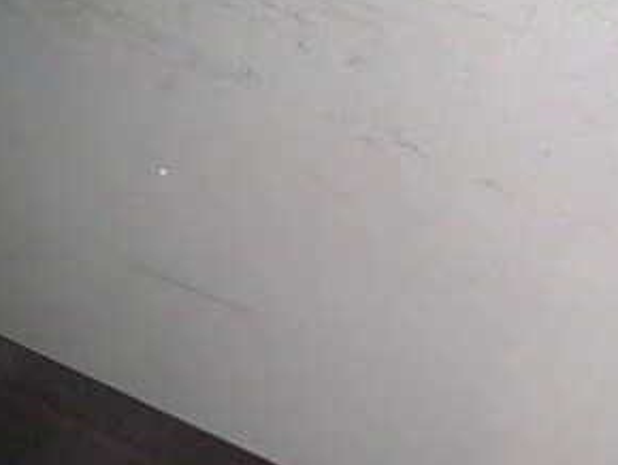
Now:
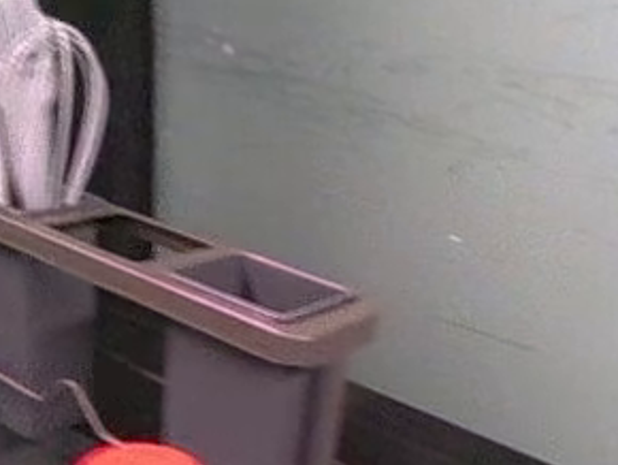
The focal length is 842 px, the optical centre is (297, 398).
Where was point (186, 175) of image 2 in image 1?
out of view
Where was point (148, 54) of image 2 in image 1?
out of view
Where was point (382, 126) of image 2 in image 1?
[77, 19]
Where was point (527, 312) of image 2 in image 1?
[242, 268]
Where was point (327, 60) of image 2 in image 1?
out of view
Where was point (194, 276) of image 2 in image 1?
out of view
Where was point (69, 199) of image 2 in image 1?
out of view
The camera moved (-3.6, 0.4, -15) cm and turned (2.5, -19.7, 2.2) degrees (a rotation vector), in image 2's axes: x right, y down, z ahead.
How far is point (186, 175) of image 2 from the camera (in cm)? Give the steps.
Match in image 1: out of view, so can't triangulate
Estimated depth ≈ 105.4 cm
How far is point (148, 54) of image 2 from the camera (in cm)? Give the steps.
Match in image 1: out of view, so can't triangulate
Estimated depth ≈ 100.0 cm
